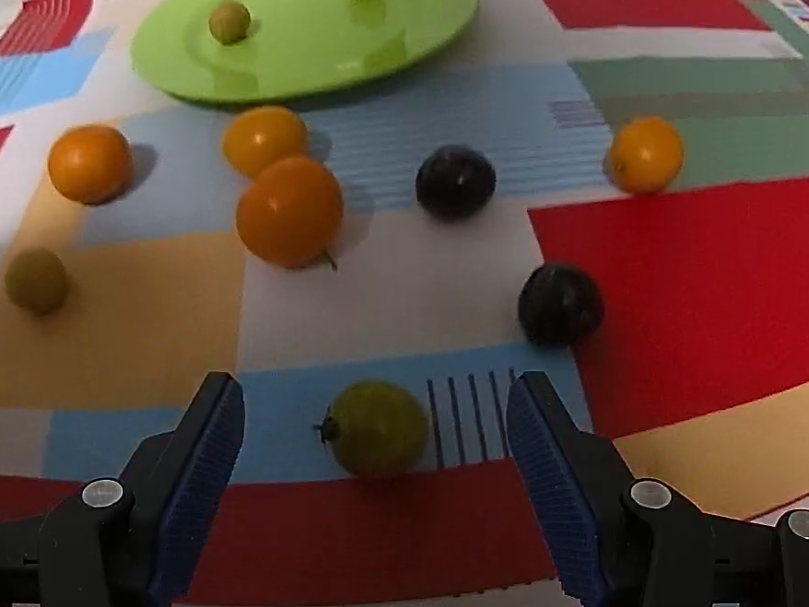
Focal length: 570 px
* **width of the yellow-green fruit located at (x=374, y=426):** 28 millimetres
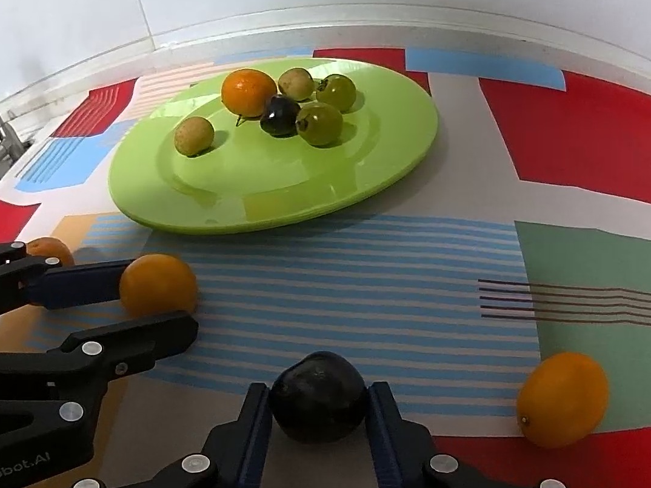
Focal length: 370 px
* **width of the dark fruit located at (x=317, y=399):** 29 millimetres
